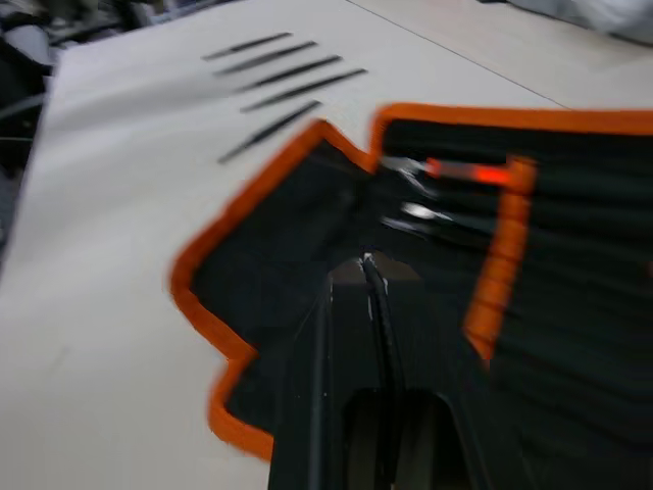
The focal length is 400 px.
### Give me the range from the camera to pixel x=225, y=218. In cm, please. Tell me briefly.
The distance from the camera to pixel x=225, y=218 is 23.1 centimetres.

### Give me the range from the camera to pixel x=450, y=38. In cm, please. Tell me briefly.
The distance from the camera to pixel x=450, y=38 is 42.2 centimetres.

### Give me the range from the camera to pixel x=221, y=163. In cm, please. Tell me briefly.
The distance from the camera to pixel x=221, y=163 is 32.1 centimetres.

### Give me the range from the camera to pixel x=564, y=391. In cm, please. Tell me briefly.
The distance from the camera to pixel x=564, y=391 is 14.6 centimetres.

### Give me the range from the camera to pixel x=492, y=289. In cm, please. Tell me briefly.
The distance from the camera to pixel x=492, y=289 is 17.9 centimetres.

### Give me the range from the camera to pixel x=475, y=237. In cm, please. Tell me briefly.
The distance from the camera to pixel x=475, y=237 is 19.9 centimetres.

